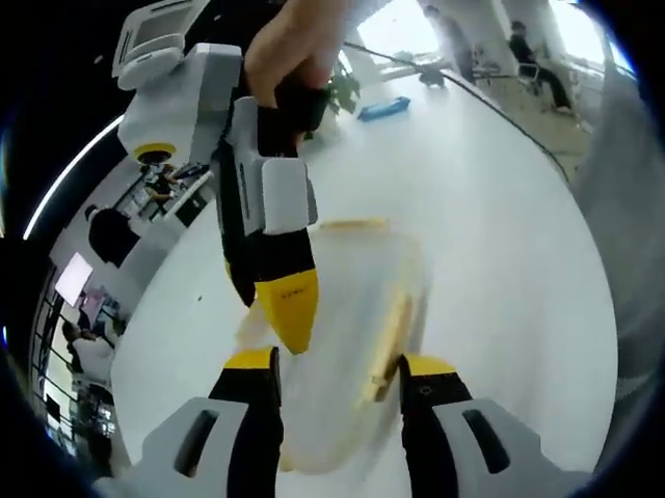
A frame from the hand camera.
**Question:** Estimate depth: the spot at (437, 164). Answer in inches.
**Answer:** around 11.8 in

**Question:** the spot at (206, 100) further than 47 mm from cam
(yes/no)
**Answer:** yes

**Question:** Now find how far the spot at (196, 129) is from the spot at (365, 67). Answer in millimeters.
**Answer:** around 4528 mm

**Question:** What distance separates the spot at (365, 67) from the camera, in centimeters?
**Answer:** around 306.2 cm

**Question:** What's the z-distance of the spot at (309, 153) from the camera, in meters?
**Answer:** around 0.631 m

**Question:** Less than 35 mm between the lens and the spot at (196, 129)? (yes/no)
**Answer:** no

